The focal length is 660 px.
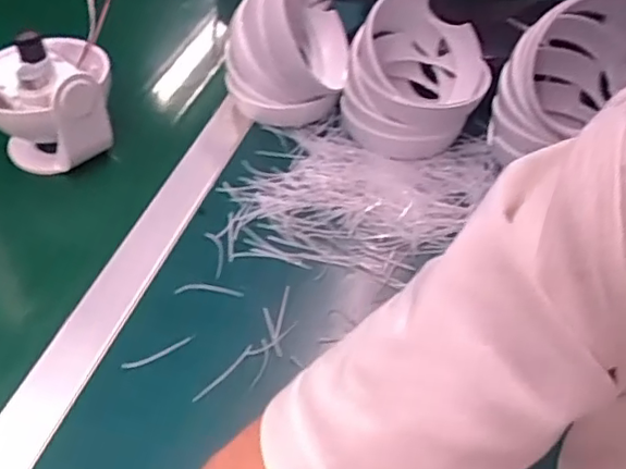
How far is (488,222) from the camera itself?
0.229 meters

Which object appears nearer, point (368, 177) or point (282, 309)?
point (282, 309)

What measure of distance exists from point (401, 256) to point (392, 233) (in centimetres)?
2.5

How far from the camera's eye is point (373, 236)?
55.1 cm

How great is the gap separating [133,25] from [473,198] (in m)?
0.680

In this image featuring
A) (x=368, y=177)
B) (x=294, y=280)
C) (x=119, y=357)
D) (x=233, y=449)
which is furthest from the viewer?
(x=368, y=177)

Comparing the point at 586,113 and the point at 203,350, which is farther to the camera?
the point at 586,113

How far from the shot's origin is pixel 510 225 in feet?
0.736

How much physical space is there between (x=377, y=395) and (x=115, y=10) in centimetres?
94.2

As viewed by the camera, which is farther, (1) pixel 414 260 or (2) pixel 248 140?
(2) pixel 248 140

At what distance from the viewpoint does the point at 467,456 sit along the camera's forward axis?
226mm

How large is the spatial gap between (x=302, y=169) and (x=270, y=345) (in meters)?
0.198

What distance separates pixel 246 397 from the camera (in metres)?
0.440

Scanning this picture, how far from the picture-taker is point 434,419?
0.221 m

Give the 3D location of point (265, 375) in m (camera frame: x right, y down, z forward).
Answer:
(-0.033, 0.096, 0.449)

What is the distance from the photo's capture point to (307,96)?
2.079ft

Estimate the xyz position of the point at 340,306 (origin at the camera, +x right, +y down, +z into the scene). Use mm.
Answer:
(20, 54, 500)

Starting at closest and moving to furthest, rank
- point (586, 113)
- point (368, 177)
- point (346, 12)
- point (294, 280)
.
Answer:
1. point (294, 280)
2. point (368, 177)
3. point (586, 113)
4. point (346, 12)

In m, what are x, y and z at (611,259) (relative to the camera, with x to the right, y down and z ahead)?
(0.090, 0.008, 0.204)

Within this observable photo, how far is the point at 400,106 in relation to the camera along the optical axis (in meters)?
0.591

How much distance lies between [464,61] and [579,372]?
0.495 meters

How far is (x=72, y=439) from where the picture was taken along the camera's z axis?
15.63 inches

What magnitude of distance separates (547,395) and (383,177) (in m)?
0.393
